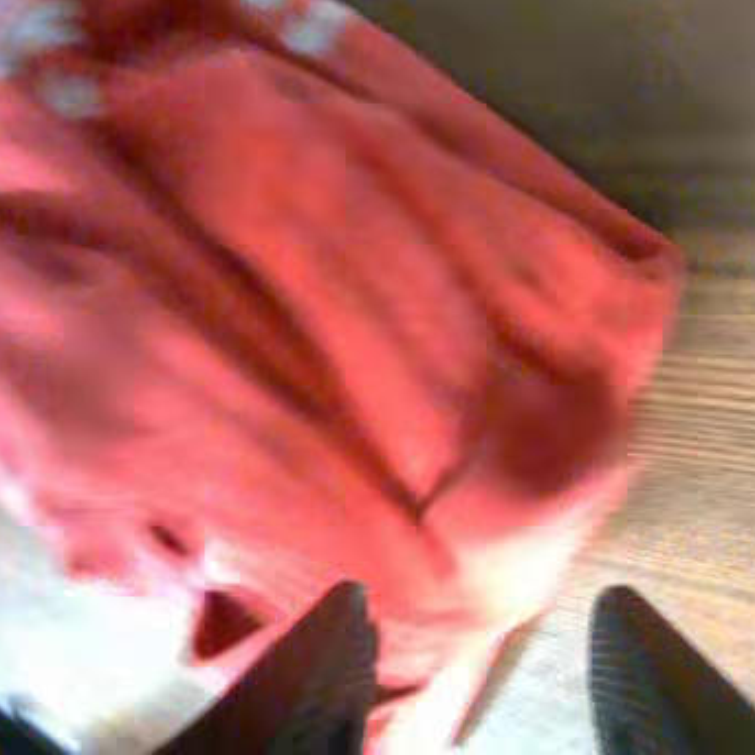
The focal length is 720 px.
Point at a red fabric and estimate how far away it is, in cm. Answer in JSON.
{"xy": [298, 313], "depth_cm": 15.9}
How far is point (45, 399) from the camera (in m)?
0.153
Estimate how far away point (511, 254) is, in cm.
14.6
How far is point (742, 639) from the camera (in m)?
0.163
